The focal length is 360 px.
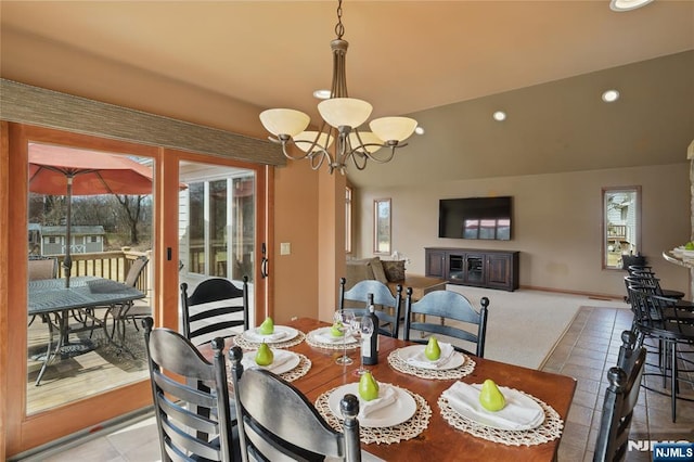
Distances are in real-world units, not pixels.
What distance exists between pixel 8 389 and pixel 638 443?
3923mm

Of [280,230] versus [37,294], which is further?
[280,230]

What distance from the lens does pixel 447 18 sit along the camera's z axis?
80.2 inches

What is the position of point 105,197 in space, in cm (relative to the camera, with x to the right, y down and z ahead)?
(-178, -24, 267)

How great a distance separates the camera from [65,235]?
2477 millimetres

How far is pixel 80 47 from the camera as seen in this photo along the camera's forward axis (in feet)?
7.65

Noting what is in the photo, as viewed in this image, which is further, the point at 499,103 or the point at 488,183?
the point at 488,183

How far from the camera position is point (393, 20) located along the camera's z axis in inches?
80.3

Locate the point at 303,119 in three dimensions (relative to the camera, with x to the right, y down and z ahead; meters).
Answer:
(-0.23, -0.58, 1.88)

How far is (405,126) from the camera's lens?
1.90 meters

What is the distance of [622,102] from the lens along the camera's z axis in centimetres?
538

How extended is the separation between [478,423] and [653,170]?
754cm

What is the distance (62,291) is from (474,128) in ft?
21.9

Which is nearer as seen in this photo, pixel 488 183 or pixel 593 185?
pixel 593 185

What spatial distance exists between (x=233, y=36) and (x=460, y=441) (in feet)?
7.88

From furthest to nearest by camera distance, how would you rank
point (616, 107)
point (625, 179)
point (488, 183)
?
point (488, 183) > point (625, 179) > point (616, 107)

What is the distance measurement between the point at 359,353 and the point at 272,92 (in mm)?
2354

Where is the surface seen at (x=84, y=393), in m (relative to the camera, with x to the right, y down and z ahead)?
(-1.82, 1.12, 2.51)

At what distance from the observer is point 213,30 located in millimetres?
2166

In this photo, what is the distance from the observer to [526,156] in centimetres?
721

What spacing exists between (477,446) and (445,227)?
8.12 meters

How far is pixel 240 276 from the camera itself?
3516 millimetres

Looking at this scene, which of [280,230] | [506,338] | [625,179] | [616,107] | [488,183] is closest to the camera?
[280,230]
